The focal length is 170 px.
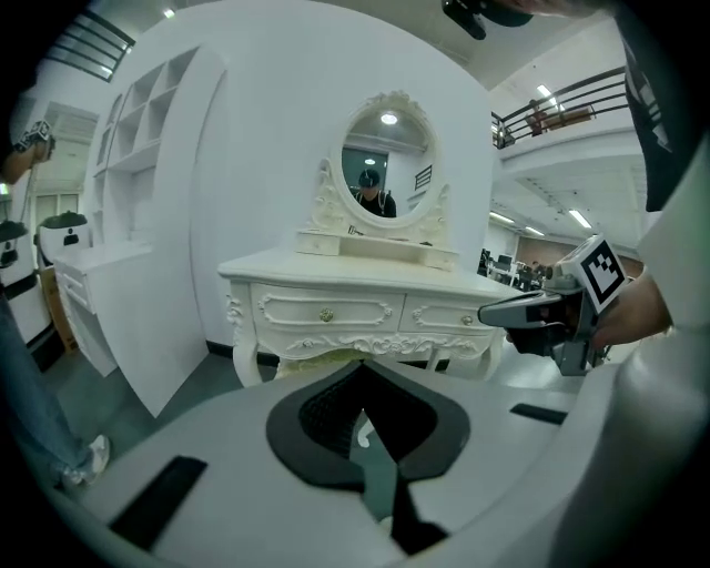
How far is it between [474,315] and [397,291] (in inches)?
10.85

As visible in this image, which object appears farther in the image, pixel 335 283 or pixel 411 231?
pixel 411 231

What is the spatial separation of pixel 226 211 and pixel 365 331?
0.894 m

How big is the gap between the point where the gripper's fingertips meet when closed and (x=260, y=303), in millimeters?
384

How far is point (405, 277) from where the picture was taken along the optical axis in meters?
0.479

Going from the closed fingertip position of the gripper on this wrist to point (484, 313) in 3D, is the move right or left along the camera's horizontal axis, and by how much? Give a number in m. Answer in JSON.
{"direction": "right", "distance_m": 0.175}

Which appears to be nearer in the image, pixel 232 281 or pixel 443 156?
pixel 232 281

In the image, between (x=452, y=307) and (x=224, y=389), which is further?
(x=224, y=389)

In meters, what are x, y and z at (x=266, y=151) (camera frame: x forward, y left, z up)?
(0.640, 0.446, 0.648)

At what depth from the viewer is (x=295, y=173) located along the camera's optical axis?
0.689m

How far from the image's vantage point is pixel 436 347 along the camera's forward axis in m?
0.493

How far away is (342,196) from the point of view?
702 mm

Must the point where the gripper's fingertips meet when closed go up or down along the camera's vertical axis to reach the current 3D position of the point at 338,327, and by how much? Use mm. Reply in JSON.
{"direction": "down", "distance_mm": 69}

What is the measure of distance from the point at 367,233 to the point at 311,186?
352 mm

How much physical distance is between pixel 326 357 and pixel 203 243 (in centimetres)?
90.2

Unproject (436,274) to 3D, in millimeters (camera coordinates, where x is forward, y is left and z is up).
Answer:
(585, -293, 29)

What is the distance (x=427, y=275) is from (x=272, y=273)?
0.475 meters

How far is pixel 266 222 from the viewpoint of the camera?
0.740 metres

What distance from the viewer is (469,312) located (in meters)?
0.460

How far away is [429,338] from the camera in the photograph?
484 mm

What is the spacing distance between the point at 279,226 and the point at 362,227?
405 millimetres

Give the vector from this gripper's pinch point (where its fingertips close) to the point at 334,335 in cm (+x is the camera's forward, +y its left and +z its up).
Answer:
(33.7, 7.1, -9.4)

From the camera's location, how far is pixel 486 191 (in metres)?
0.758

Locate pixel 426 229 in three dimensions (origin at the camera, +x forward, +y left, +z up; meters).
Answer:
(0.781, -0.347, 0.268)

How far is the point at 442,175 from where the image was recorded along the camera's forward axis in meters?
0.711
